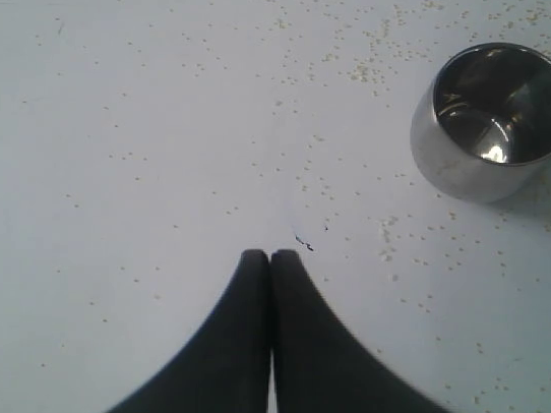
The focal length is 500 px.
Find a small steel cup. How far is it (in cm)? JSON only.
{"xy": [497, 112], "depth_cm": 30.2}
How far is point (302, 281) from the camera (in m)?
0.099
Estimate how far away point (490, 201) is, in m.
0.293
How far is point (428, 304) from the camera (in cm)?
29.0
